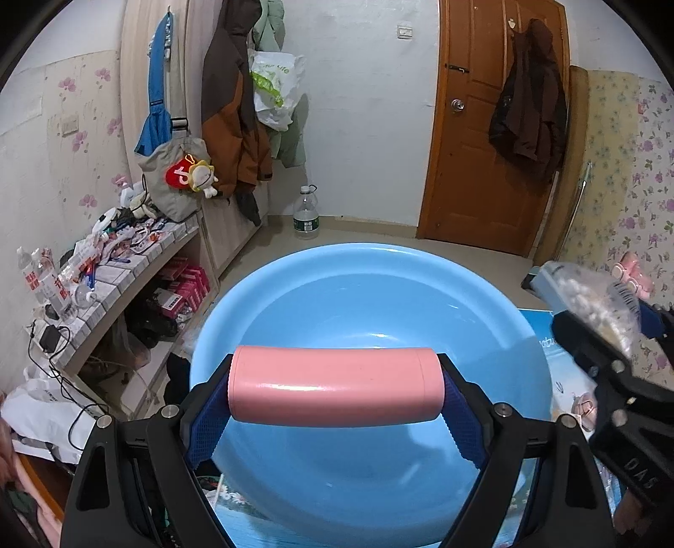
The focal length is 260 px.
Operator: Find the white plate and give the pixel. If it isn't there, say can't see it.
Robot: can't see it
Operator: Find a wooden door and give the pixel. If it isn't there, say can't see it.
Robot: (467, 151)
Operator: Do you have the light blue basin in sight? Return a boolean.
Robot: True
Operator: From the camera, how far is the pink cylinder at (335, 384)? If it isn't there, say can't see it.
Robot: ~9.2 cm.
